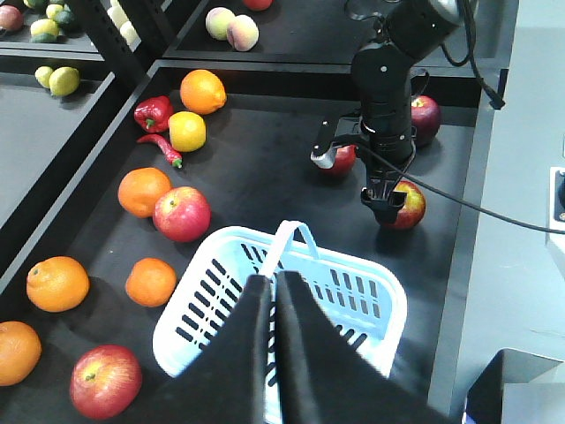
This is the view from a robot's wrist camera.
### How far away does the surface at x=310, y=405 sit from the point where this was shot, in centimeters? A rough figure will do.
6 cm

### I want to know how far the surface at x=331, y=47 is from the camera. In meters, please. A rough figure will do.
1.01 m

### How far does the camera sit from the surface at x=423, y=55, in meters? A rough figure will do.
0.42 m

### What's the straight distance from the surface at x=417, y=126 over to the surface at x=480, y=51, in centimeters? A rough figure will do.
25 cm

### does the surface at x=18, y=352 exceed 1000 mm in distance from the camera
Nope

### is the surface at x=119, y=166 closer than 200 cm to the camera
Yep

